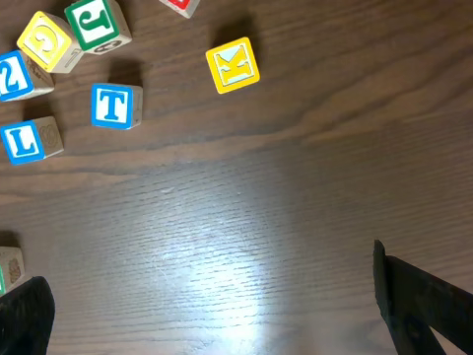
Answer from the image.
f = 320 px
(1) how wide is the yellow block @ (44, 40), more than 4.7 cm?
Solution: no
